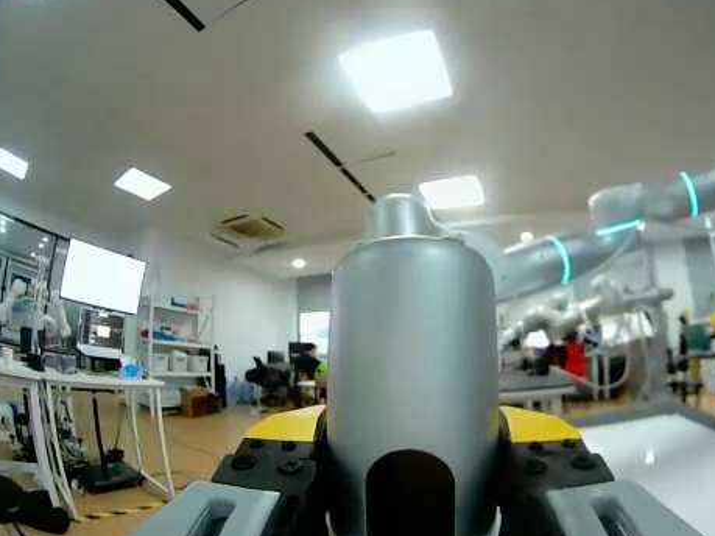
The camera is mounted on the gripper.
What distance separates pixel (316, 134) from pixel (595, 178) (feet)? Reply in plain English.
Around 9.4 feet.
Along the viewing direction, how far away is pixel (455, 253) (feet)? Reply in plain English.
I'd say 0.3 feet.
Depth reading at pixel (595, 178) (feet)? Reply in plain English.
The depth is 9.0 feet.
Check if pixel (137, 253) is closer to camera than pixel (316, 134).
No
Which is at a greater distance from the camera, pixel (334, 52) or pixel (362, 290)? Reply in plain English.
Pixel (334, 52) is deeper.
